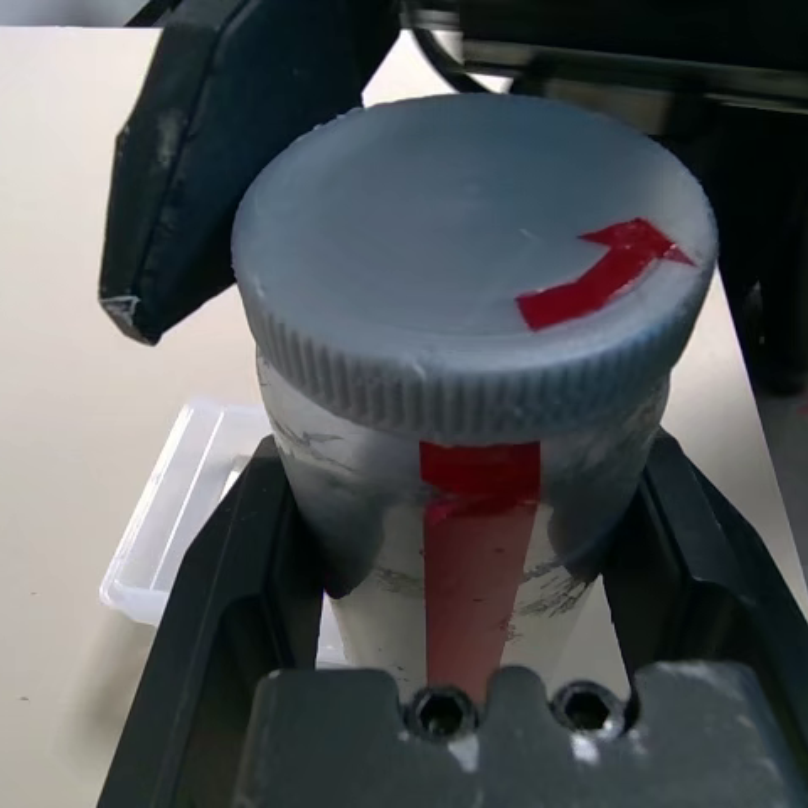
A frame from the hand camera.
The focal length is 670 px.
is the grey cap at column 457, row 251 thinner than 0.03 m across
nope
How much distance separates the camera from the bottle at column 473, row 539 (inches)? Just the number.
3.2
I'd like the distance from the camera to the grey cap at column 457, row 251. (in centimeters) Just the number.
7.1
